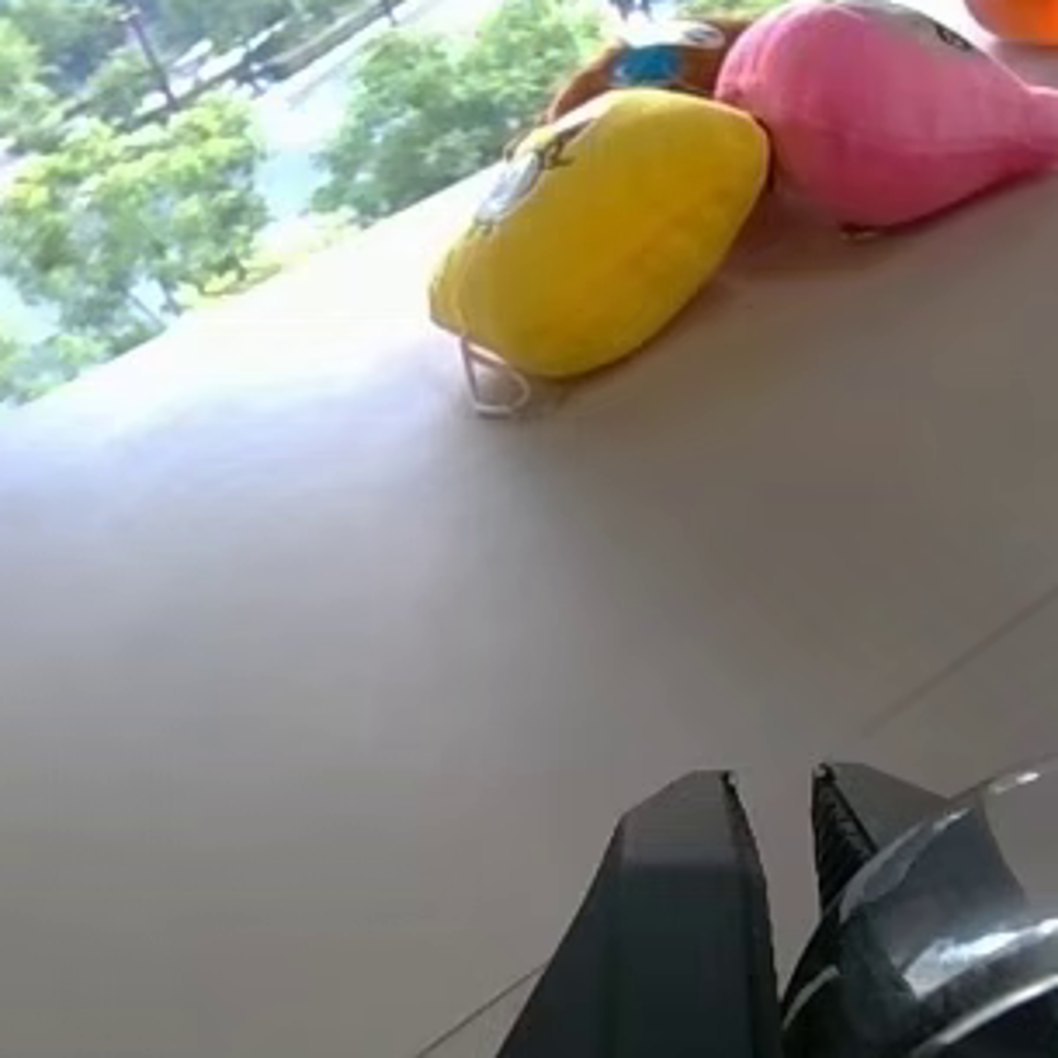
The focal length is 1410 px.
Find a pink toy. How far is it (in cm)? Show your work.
Pixel: (893, 123)
Edges: (742, 38), (998, 184)
Span in pixels = √((998 - 742)² + (184 - 38)²) = 295 px
Physical span ≈ 8.1 cm
Distance from the camera = focal length × physical span / span in pixels = 1410 × 8.1 / 295 = 38.7 cm
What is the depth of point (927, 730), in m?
0.21
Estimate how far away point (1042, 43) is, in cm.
48.0
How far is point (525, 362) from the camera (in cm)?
36.1
